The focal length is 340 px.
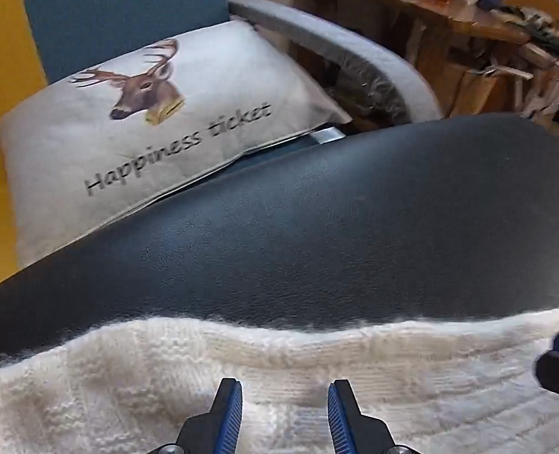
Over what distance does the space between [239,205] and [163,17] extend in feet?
1.804

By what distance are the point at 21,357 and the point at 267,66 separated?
504 mm

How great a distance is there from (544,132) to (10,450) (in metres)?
0.558

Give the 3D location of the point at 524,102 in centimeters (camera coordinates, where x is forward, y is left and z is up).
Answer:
(120.4, -109.6, 63.5)

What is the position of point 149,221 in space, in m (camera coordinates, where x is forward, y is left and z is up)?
(0.193, 0.077, 0.005)

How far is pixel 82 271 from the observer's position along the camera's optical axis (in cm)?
16.9

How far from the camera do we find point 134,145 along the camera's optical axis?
0.415 metres

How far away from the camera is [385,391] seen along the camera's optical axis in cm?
12.1

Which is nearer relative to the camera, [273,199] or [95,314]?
[95,314]

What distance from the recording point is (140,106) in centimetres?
42.6

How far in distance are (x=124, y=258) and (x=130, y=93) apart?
0.351 m

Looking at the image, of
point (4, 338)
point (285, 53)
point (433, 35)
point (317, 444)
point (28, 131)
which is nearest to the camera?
point (317, 444)

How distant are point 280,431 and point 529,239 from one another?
0.707 ft

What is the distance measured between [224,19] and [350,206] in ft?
1.941

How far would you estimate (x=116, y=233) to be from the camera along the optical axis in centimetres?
18.7

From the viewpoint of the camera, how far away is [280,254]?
0.180 metres

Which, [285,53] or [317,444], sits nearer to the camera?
[317,444]

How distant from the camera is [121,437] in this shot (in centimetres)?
10.2

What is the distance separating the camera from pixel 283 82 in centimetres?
50.2

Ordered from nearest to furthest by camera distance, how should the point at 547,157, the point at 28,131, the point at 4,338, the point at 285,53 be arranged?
the point at 4,338 → the point at 547,157 → the point at 28,131 → the point at 285,53

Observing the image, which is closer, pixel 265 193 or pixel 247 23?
pixel 265 193

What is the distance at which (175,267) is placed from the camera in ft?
0.564

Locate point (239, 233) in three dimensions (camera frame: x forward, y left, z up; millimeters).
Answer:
(188, 22, -3)
